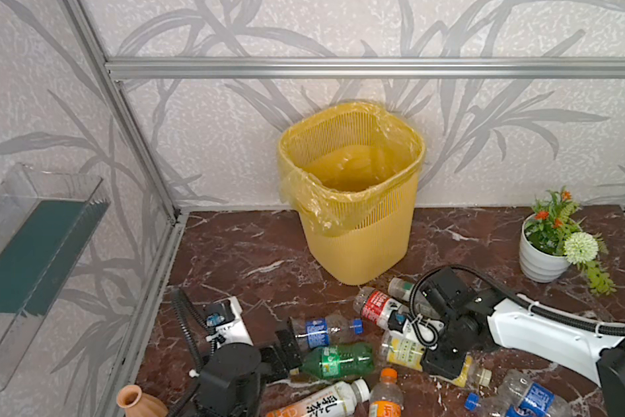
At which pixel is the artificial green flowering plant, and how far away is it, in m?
(553, 226), 0.991 m
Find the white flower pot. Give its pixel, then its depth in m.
(543, 266), 1.024 m
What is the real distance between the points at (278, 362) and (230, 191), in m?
0.67
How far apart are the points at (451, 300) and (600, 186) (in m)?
0.70
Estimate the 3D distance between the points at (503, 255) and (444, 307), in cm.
42.5
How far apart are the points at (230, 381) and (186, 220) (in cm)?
78.4
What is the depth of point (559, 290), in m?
1.08
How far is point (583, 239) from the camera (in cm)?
95.3
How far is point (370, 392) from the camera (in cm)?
88.7
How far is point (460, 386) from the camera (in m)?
0.90
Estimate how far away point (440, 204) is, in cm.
125.2
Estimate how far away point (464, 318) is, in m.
0.70
